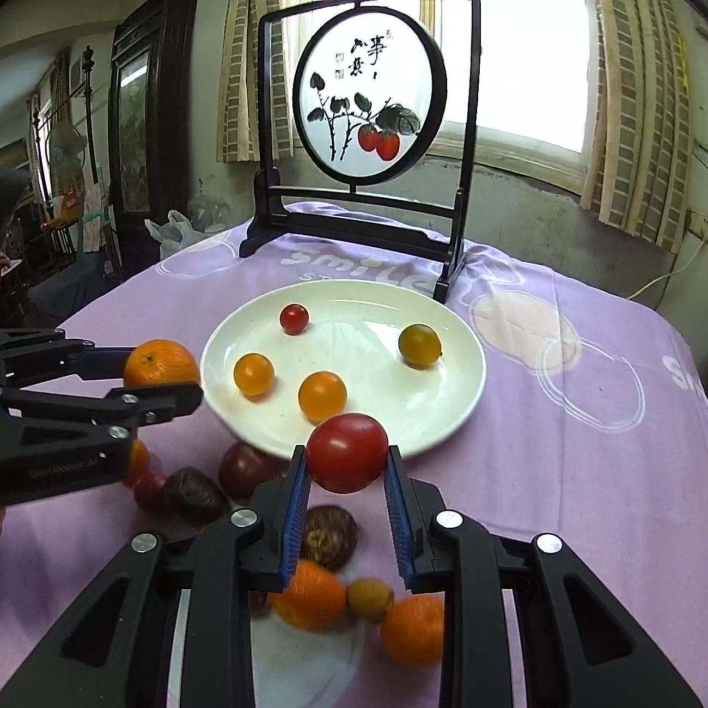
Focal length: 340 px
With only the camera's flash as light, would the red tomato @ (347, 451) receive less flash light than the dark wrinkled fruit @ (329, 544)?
no
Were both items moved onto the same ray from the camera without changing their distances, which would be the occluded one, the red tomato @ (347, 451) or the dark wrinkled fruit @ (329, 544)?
the dark wrinkled fruit
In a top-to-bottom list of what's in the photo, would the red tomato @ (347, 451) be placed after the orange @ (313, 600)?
no
